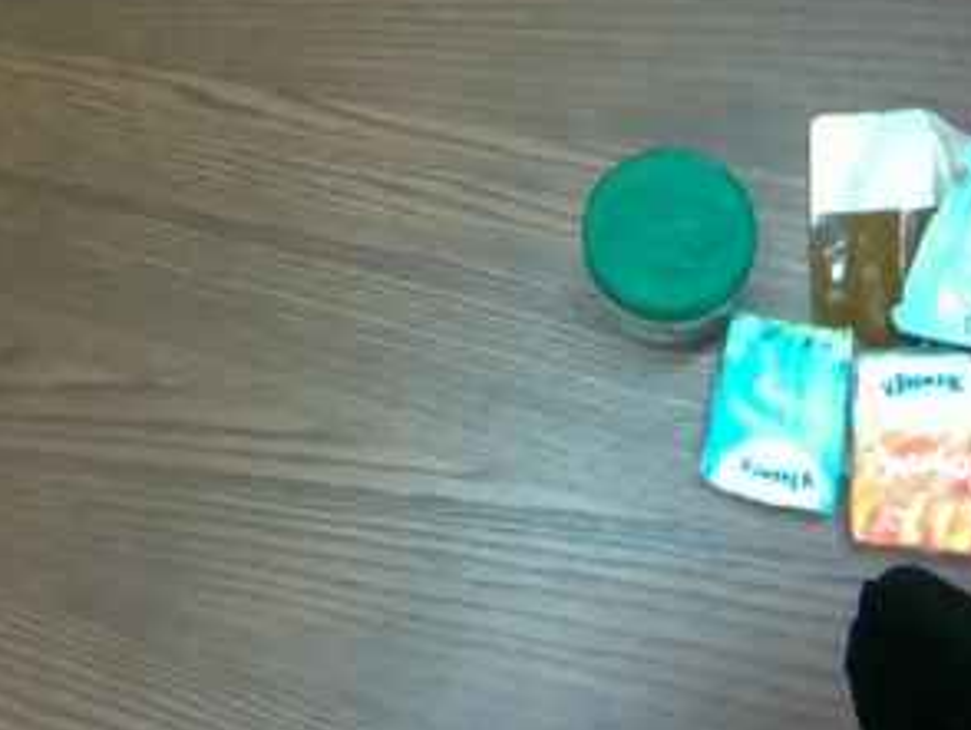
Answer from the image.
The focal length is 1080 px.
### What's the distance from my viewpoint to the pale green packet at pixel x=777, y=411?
17.0 inches

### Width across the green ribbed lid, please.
2.5 inches

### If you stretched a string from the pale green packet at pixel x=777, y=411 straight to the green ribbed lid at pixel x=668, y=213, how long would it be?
3.8 inches

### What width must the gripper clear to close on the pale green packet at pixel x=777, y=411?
2.0 inches

